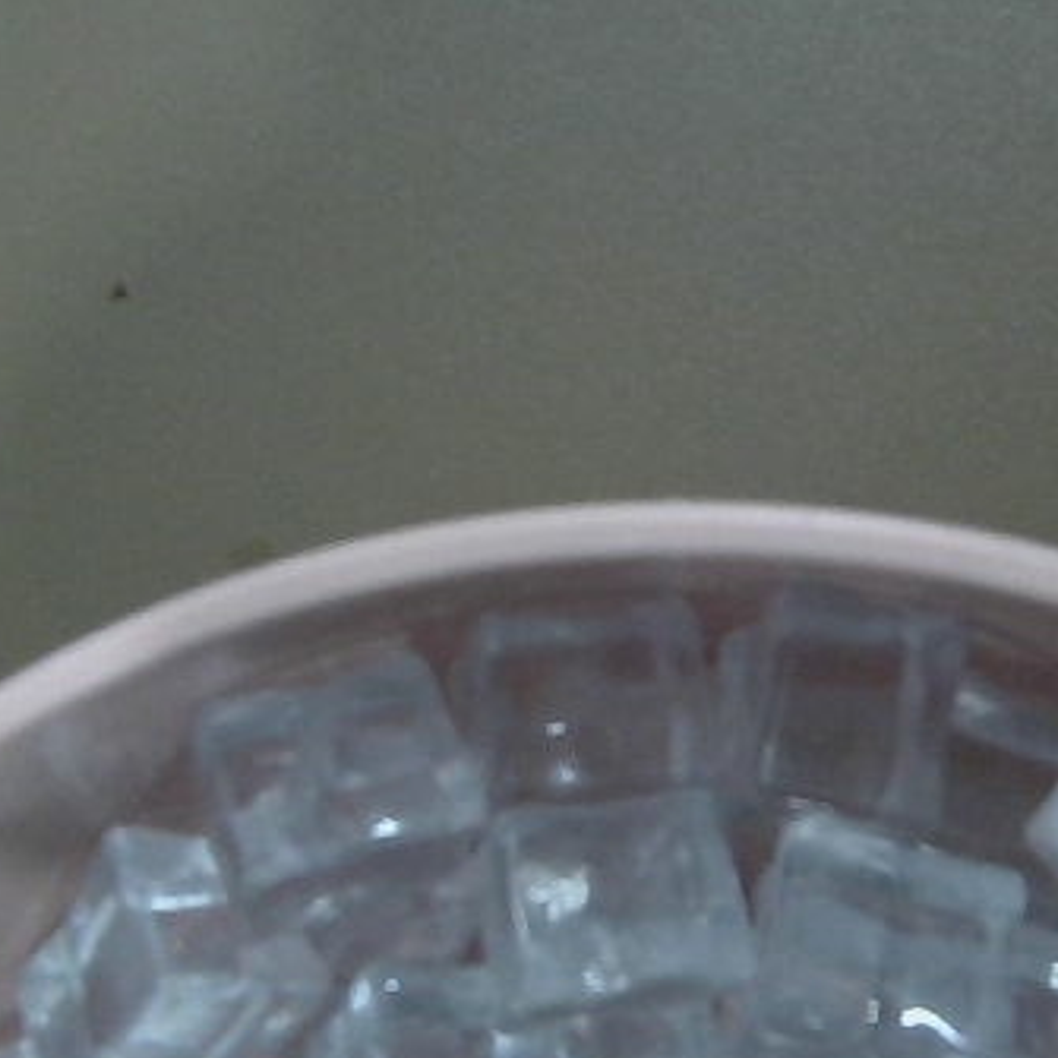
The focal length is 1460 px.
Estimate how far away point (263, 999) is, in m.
0.153
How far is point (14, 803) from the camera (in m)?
0.121
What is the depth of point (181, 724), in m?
0.131
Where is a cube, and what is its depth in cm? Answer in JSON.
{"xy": [620, 892], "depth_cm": 14.8}
